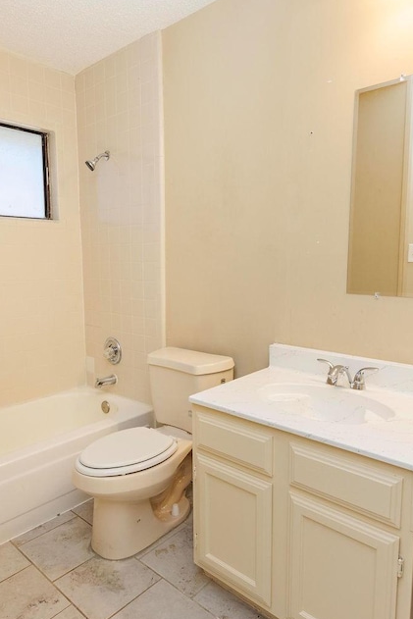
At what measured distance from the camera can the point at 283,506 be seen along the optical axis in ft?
3.99

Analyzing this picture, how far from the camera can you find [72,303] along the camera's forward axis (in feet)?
9.07

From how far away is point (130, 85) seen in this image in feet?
7.48

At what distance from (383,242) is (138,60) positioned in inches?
67.0

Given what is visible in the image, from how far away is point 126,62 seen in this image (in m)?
2.29

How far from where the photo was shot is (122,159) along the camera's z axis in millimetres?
2386

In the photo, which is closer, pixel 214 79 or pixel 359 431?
pixel 359 431

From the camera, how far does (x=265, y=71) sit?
67.4 inches

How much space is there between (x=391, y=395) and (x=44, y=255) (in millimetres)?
2169

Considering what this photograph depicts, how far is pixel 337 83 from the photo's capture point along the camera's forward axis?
4.96 feet

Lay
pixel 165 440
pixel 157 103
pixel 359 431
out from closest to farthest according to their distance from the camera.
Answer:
pixel 359 431
pixel 165 440
pixel 157 103

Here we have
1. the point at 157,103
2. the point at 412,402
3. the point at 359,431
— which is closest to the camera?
the point at 359,431

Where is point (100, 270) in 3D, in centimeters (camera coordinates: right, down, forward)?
(-69, -26, 264)

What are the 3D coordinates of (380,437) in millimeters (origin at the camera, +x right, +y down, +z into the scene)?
(466, 342, 1070)

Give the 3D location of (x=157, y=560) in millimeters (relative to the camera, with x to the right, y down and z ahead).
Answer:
(-204, 1048, 1677)

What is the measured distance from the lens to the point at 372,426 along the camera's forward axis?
1.15 m

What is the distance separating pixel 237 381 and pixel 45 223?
5.72 ft

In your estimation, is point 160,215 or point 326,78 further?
point 160,215

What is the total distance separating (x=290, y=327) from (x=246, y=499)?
2.38 feet

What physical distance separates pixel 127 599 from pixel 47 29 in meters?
2.65

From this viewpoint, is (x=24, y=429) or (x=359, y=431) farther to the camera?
(x=24, y=429)

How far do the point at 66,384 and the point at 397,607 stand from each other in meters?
2.31

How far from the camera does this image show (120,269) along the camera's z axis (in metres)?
2.49
